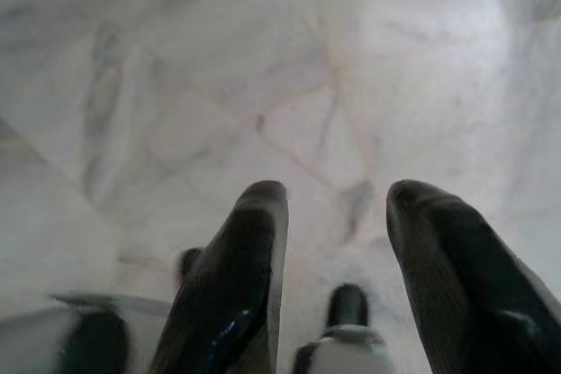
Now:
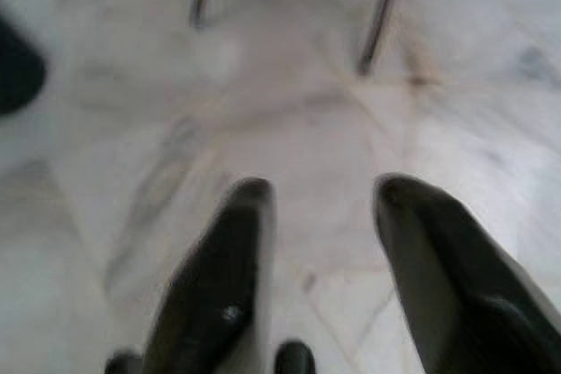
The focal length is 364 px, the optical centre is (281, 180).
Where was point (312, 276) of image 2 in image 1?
[260, 116]
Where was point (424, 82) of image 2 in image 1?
out of view
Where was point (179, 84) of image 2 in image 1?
out of view
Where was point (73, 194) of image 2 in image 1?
[29, 130]
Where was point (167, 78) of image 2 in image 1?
out of view
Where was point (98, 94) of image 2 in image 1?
[13, 30]
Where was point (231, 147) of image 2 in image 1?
[155, 35]
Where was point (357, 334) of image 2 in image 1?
[313, 149]
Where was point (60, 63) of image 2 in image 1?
out of view
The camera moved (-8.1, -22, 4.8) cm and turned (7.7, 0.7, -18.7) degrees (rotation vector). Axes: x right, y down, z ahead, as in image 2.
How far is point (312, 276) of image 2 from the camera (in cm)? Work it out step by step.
In image 1: (260, 116)
Lens distortion: small
With the camera's turn undone = (260, 116) rotated by (-7.7, -0.7, 18.7) degrees = (269, 161)
Shift in y = 161 - 276 = -115 px
Pixels from centre = 161 - 180 = -19 px
Depth = (focal length * move down - pixels from centre * move ahead) / shift = (364 * (-22) - (-19) * 4.8) / (-115) = (-8008 - (-91.2)) / (-115) = -7916.8 / (-115) = 68.8 cm
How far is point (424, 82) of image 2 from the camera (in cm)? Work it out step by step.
In image 1: out of view, so can't triangulate
Depth by eye ≈ 82.8 cm
